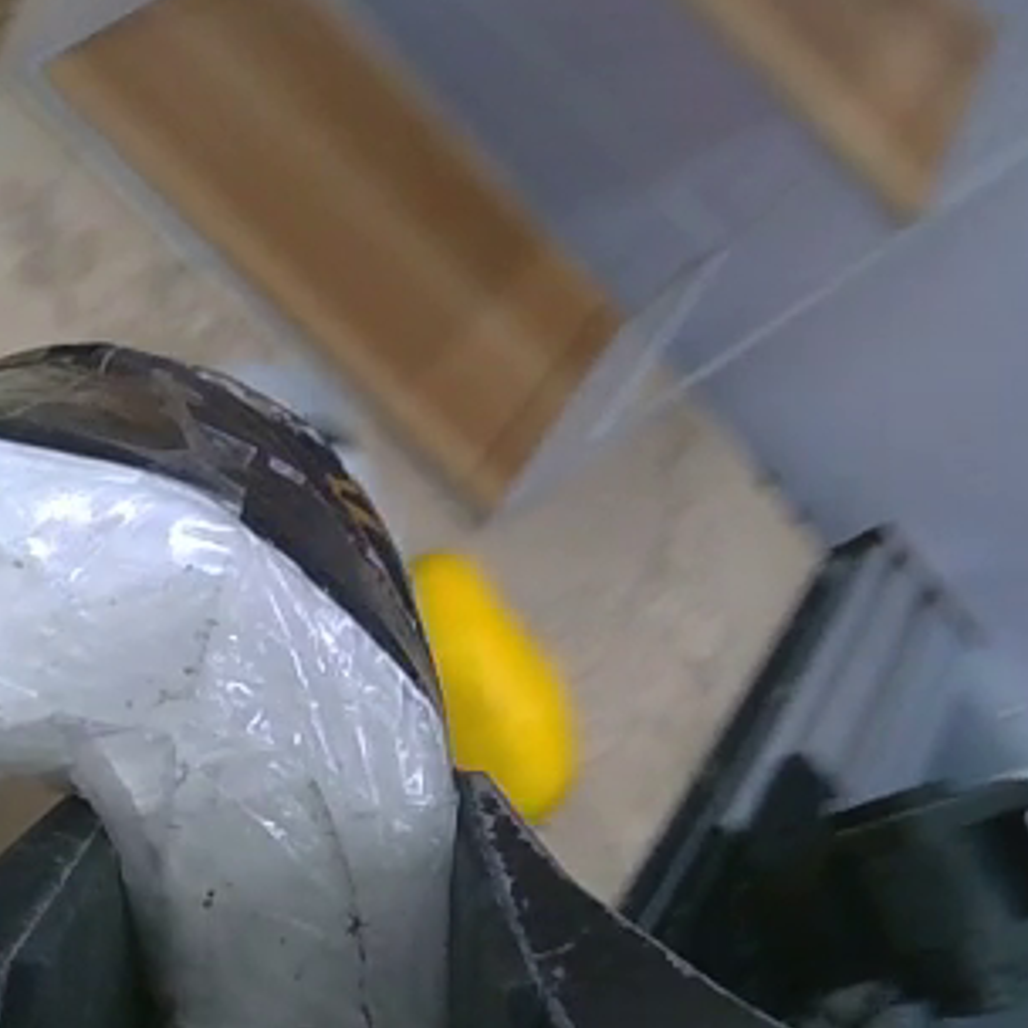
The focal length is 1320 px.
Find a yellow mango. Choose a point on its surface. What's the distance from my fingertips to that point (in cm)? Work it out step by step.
Where the fingertips would meet: pixel (296, 783), depth ≈ 14.8 cm
Yellow mango: pixel (508, 708), depth ≈ 52.8 cm
Ahead = object depth - fingertip depth = 52.8 - 14.8 = 38.0 cm
Right of the fingertips ≈ 6.4 cm
Down from the fingertips ≈ 3.3 cm
Total distance = √(ahead² + right² + down²) = √(38.0² + 6.4² + 3.3²) = 38.7 cm
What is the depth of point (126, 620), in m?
0.115
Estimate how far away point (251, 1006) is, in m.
0.120
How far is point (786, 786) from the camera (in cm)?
66.6
